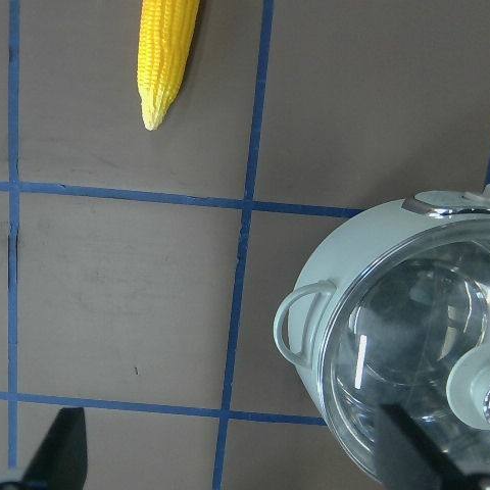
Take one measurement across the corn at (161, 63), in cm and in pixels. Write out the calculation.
Real span ≈ 4.3 cm
Endpoints: (138, 62), (185, 66)
Span in the image = sqrt((185 - 138)^2 + (66 - 62)^2) = 47 px
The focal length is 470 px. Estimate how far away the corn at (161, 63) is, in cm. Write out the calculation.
Distance from the camera = focal length * real span / span in the image = 470 * 4.3 / 47 = 43.0 cm
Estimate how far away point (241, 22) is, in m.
0.451
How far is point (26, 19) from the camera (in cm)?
45.4
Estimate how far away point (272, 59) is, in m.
0.457
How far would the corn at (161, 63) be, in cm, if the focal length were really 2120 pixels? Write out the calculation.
Distance from the camera = focal length * real span / span in the image = 2120 * 4.3 / 47 = 194.0 cm
